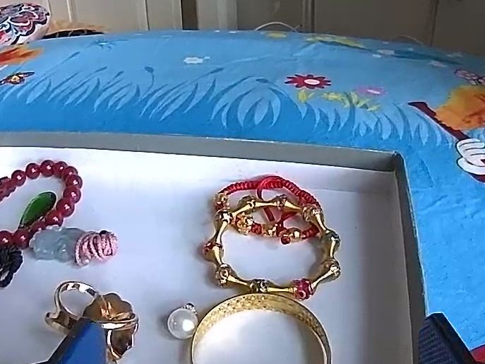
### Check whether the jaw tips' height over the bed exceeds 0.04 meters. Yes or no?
Yes.

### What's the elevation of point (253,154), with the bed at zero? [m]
0.024

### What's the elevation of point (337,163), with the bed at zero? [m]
0.023

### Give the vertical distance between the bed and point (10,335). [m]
0.000

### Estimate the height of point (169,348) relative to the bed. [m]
0.000

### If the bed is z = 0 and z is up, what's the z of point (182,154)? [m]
0.020

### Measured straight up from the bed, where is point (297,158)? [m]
0.023

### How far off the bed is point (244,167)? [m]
0.015

